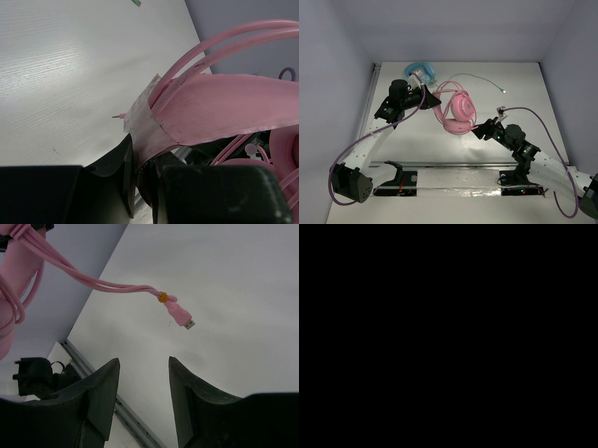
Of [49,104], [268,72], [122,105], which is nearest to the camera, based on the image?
[49,104]

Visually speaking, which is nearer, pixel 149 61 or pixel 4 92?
pixel 4 92

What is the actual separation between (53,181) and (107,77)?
16.43 inches

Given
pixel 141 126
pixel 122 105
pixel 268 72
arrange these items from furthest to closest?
pixel 268 72
pixel 122 105
pixel 141 126

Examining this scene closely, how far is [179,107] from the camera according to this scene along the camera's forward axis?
3.76 inches

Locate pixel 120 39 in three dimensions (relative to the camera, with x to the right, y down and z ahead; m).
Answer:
(-0.079, -0.195, 0.470)

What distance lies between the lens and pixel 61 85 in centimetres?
35.5

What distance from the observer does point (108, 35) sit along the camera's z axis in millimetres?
447

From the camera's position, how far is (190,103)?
9.5 centimetres

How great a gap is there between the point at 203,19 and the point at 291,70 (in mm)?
369

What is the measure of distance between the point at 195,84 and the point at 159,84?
2.0 cm

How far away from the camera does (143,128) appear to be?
3.95 inches

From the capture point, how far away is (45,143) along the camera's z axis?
0.32 m

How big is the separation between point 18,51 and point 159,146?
347mm

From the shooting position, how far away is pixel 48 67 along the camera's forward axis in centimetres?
34.3

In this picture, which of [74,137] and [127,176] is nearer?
[127,176]

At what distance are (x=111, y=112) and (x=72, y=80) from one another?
0.352 ft

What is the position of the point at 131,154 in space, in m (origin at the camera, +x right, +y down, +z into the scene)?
(-0.010, 0.021, 0.092)

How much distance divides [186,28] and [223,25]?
13.9 centimetres

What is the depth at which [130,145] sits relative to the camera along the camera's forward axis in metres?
0.10

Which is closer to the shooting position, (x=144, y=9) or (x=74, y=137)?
(x=74, y=137)

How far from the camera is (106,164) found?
0.243ft

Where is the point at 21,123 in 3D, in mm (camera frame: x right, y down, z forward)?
(-217, 15, 302)
